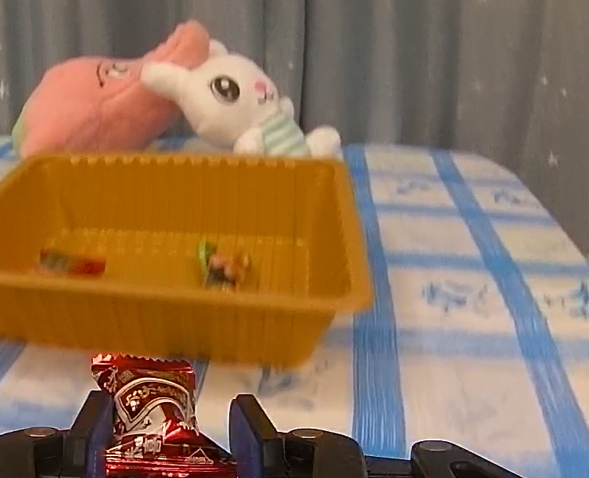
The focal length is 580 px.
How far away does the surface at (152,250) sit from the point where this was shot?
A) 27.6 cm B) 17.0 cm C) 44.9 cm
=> C) 44.9 cm
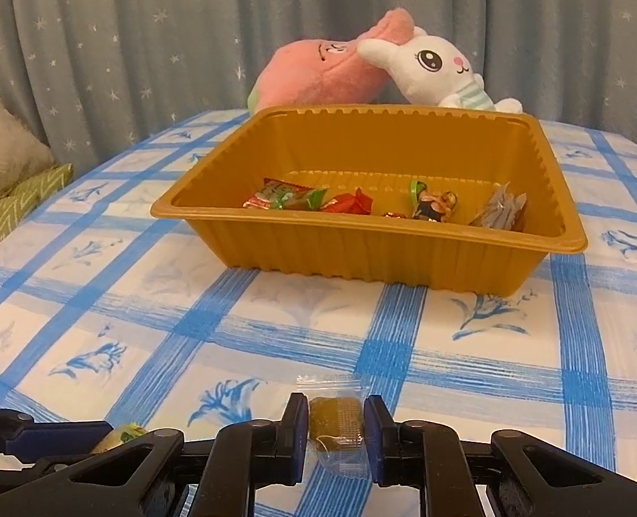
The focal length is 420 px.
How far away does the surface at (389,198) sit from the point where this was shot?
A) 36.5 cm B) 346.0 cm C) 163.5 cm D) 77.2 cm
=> A) 36.5 cm
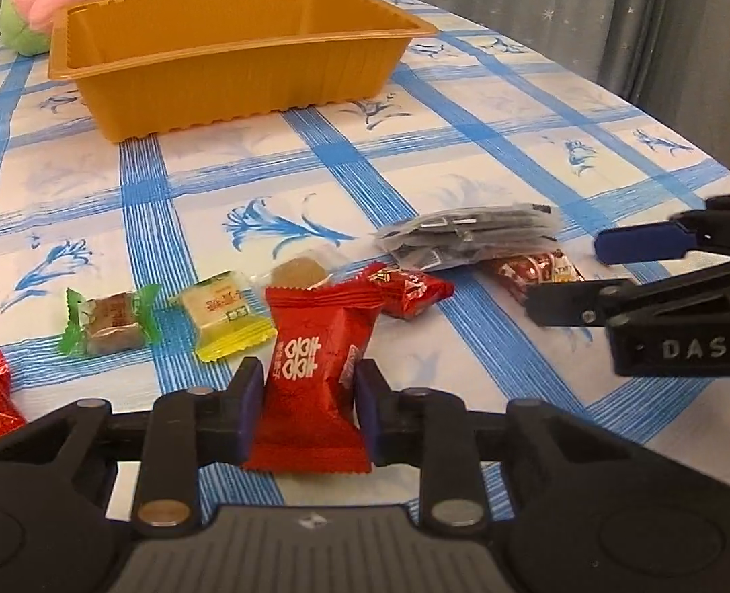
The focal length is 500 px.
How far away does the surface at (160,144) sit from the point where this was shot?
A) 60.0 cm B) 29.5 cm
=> B) 29.5 cm
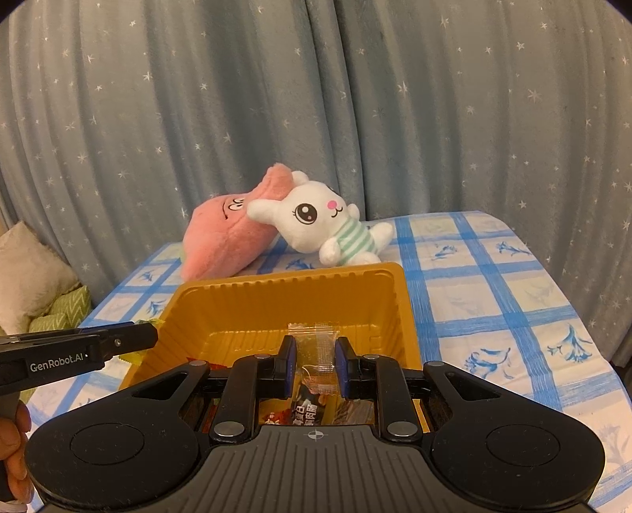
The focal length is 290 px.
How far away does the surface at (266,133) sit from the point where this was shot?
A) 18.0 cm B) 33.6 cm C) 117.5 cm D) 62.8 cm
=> D) 62.8 cm
